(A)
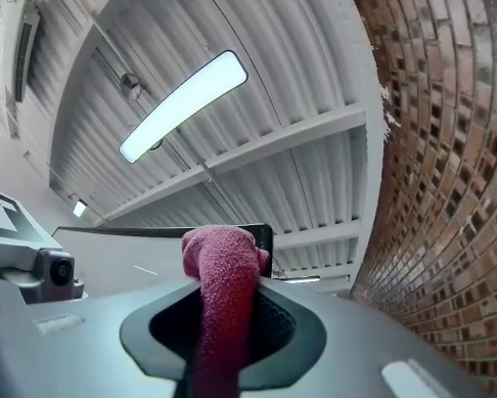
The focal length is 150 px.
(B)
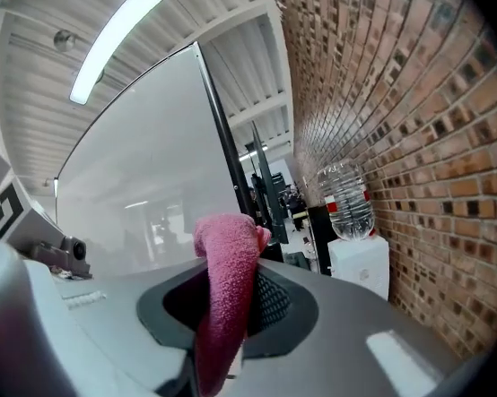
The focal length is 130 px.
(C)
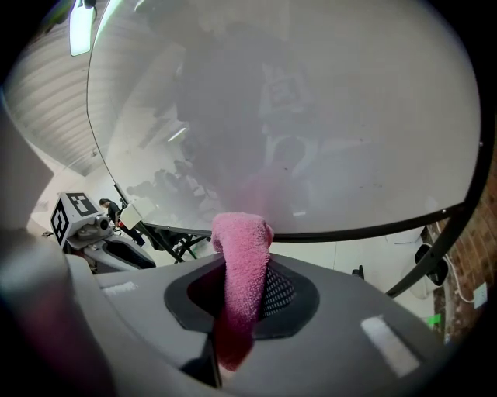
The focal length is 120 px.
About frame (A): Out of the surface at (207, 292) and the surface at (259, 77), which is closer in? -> surface at (207, 292)
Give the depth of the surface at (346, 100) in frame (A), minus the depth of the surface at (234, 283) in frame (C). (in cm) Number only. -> 87.7
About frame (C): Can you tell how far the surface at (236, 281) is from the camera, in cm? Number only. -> 7.0
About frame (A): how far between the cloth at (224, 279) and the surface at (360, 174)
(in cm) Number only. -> 171.6
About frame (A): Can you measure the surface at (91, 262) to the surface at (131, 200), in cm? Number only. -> 230.2
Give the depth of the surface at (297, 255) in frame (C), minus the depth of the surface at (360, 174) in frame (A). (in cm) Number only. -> -59.0
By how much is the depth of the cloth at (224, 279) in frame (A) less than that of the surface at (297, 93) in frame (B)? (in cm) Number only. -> 119.6
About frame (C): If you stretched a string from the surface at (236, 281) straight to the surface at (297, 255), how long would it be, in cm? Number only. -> 88.3
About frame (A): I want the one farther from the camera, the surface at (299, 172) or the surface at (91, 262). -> surface at (299, 172)
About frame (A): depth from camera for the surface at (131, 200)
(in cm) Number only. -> 203.5
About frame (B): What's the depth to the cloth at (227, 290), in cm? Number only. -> 7.4
